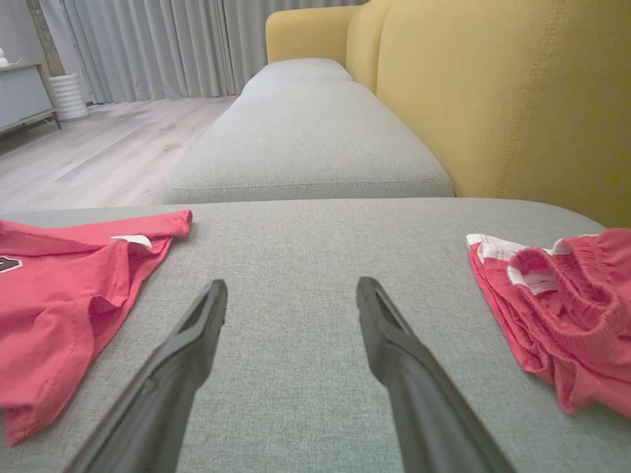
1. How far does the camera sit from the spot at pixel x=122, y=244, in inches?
10.3 in
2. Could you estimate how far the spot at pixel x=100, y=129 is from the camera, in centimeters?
245.9 cm
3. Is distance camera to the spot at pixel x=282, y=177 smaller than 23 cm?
No
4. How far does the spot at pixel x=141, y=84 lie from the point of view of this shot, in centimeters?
340.6 cm
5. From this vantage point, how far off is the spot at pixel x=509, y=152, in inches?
21.2 in
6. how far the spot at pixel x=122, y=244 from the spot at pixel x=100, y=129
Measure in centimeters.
281.3 cm
